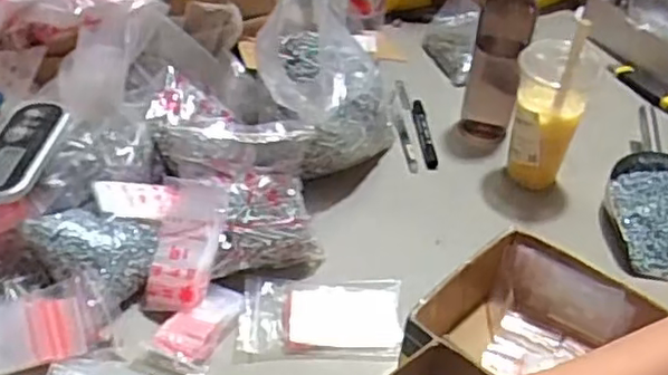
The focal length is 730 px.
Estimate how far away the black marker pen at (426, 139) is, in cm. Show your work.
Edges: (414, 99), (433, 170)
Actual size parallel to the image plane ~ 9.6 cm
Apparent size = sqrt((433 - 414)**2 + (170 - 99)**2) = 73 px
Depth = focal length * actual size / apparent size = 730 * 9.6 / 73 = 96.0 cm
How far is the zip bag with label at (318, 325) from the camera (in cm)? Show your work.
Edges: (238, 322), (400, 320)
Actual size parallel to the image plane ~ 15.6 cm
Apparent size = sqrt((400 - 238)**2 + (322 - 320)**2) = 162 px
Depth = focal length * actual size / apparent size = 730 * 15.6 / 162 = 70.3 cm
